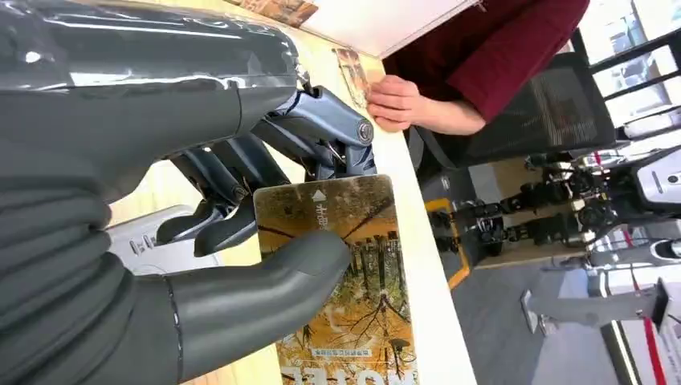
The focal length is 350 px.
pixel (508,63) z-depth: 21.6 inches
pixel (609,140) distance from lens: 26.2 inches
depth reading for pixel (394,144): 19.3 inches
